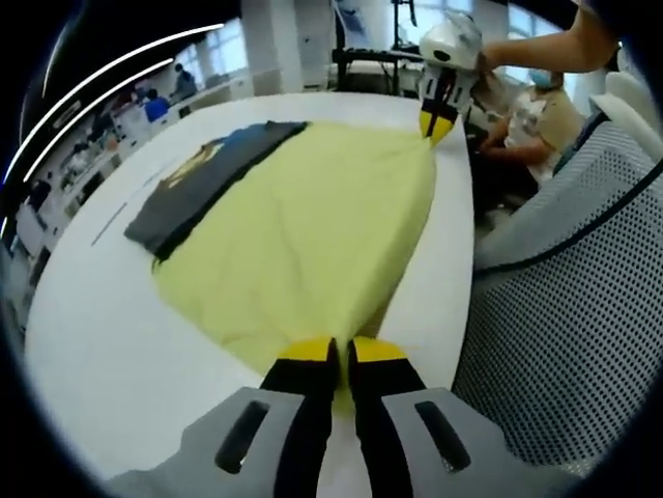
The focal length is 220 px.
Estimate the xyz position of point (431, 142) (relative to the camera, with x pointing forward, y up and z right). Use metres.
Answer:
(0.270, 0.146, 0.129)

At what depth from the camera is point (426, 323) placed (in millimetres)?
129

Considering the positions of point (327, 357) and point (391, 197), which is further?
point (391, 197)

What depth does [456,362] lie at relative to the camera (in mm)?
109

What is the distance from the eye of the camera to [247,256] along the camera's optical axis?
17.4cm

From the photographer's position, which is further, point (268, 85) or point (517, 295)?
point (268, 85)

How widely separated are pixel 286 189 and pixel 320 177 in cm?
4.0

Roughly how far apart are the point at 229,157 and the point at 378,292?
0.309m

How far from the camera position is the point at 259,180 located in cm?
24.9

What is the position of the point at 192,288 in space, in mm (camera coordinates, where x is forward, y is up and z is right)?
(155, -37, -127)

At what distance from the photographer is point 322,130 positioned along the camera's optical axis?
33.9 centimetres

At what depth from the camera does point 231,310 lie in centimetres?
14.3

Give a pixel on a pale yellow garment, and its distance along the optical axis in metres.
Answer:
(311,238), 0.181 metres

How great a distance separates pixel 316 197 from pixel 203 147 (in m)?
0.319

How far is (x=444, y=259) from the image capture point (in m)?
0.159

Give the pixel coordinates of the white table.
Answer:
(114, 342)

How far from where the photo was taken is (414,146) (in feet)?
0.906

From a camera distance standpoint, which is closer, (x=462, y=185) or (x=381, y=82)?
(x=462, y=185)

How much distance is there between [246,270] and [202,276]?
4.5 cm
